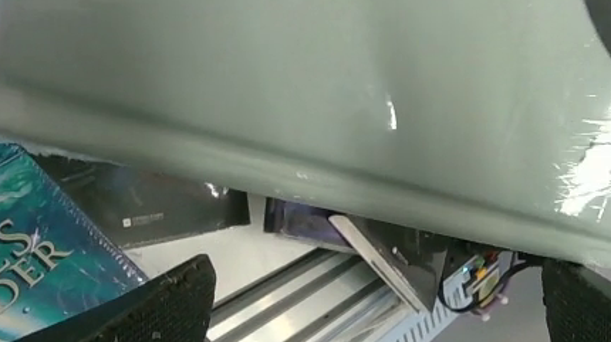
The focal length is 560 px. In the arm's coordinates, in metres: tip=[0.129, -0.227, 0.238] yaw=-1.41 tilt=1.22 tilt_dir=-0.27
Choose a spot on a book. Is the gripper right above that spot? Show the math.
Book: at (141, 209)
Going straight down, the gripper lands at: (96, 268)
Offset right in the image ≈ 0.033 m
Offset up in the image ≈ 0.034 m
Image right, in the arm's axes = (cos(yaw), sin(yaw)) = (cos(-1.41), sin(-1.41)) = (0.160, -0.987)
Image up, in the arm's axes = (-sin(yaw), cos(yaw)) = (0.987, 0.160)
Move = offset right × image right + offset up × image up = 0.033 × (0.160, -0.987) + 0.034 × (0.987, 0.160) = (0.039, -0.027) m
Target = tip + move = (0.129, -0.227) + (0.039, -0.027) = (0.168, -0.254) m
Distance to move = √(0.039² + (-0.027)²) = 0.047 m
Lined up (within 0.02 m)? 0.047 ≥ 0.02, so no
